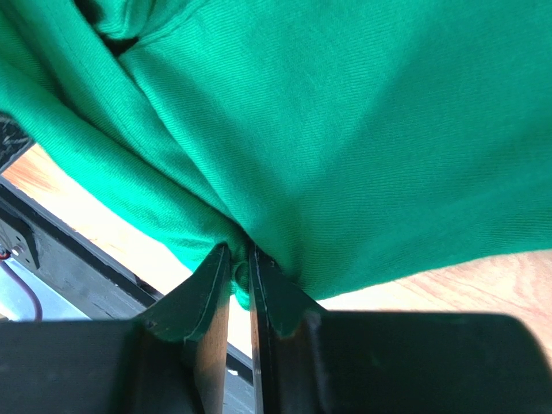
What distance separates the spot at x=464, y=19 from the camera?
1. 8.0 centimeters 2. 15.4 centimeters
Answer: 1.
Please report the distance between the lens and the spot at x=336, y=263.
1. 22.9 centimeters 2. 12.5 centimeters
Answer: 2.
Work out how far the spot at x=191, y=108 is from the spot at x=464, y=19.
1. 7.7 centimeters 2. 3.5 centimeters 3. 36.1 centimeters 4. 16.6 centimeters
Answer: 1.
